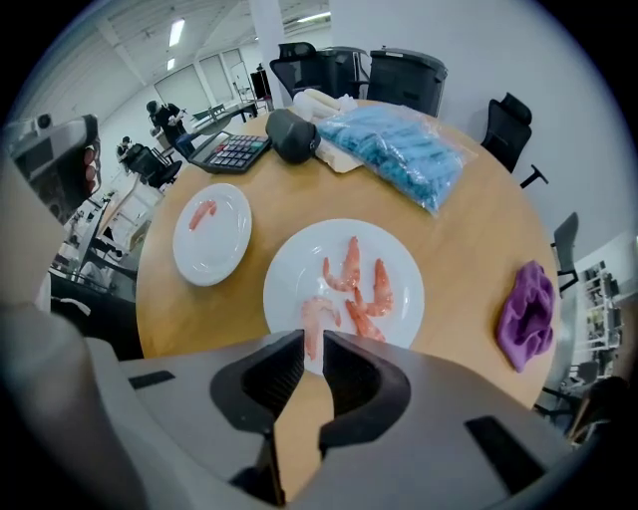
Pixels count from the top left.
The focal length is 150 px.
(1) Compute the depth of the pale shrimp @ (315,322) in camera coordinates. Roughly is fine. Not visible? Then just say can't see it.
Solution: 5 inches
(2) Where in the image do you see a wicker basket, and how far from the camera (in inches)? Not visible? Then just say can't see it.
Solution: can't see it
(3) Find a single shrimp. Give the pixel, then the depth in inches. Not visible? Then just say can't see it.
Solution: (202,211), 8 inches
